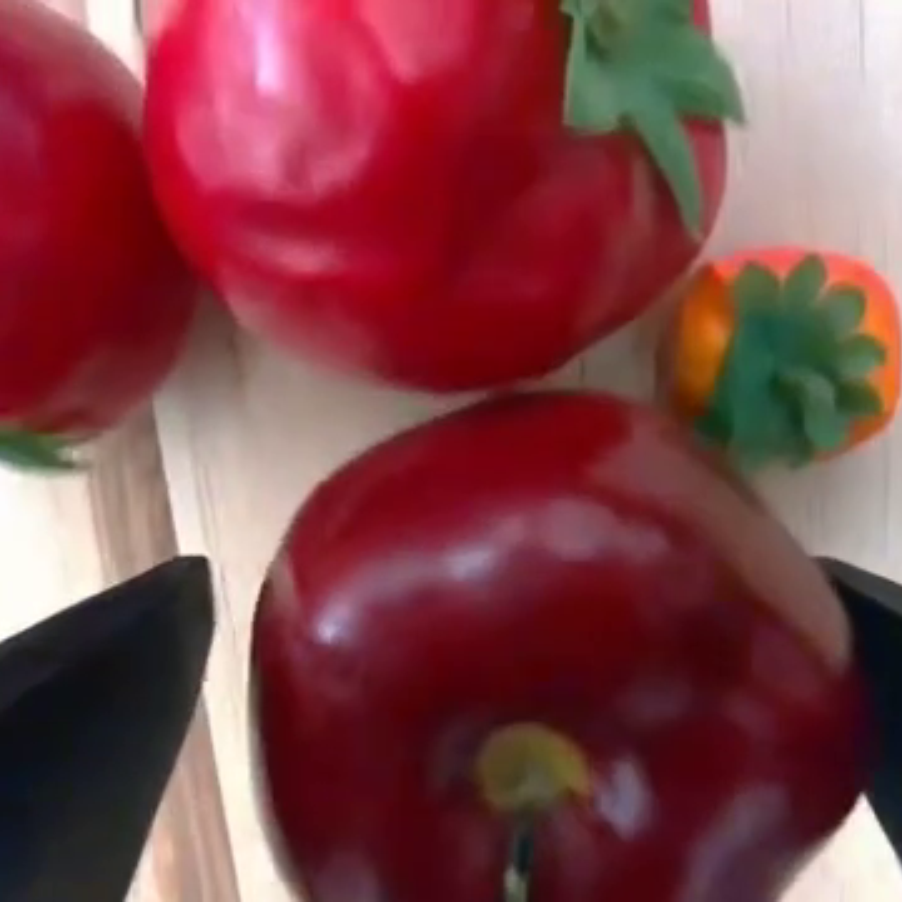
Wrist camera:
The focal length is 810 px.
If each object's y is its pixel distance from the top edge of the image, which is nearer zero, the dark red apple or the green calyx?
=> the green calyx
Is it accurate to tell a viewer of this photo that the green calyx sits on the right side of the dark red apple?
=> yes
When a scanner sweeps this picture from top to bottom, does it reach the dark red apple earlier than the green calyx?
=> no
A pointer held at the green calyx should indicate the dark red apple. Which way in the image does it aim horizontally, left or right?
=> left
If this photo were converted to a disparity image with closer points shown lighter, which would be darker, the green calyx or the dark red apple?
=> the green calyx
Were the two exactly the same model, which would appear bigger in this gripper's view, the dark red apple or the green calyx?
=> the dark red apple
